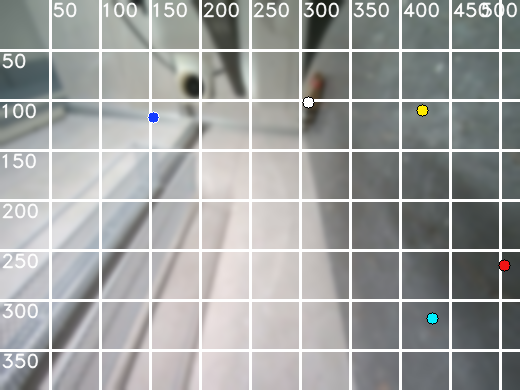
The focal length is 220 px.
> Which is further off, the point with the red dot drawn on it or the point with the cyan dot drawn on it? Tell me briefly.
Probably the point with the cyan dot drawn on it.
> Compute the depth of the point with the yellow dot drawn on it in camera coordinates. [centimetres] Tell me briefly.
Approximately 18.7 centimeters.
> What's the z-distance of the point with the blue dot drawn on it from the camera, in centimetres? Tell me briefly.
Depth: 89.9 centimeters.
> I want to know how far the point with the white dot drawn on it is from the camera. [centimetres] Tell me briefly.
59.3 centimeters or so.
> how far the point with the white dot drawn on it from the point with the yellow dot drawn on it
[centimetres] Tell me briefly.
Straight line: 43.8 centimeters.
